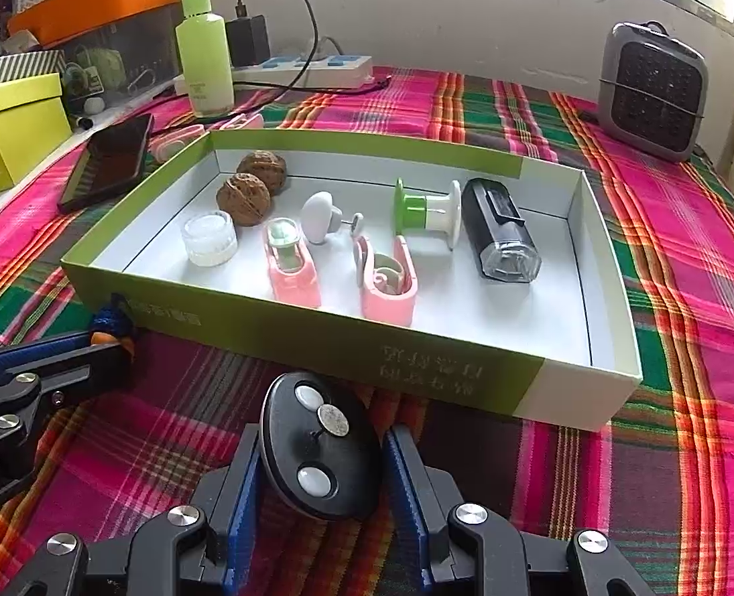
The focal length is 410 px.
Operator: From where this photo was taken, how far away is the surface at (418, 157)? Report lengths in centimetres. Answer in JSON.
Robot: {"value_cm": 23.4}
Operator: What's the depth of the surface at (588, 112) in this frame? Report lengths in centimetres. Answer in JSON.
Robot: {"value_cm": 41.3}
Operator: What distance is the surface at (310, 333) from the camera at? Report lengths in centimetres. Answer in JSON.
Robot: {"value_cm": 13.8}
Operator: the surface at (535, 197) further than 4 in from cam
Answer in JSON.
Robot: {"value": true}
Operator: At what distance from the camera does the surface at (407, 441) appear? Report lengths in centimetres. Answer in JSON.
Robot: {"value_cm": 10.5}
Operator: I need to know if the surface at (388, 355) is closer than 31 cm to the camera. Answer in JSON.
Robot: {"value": true}
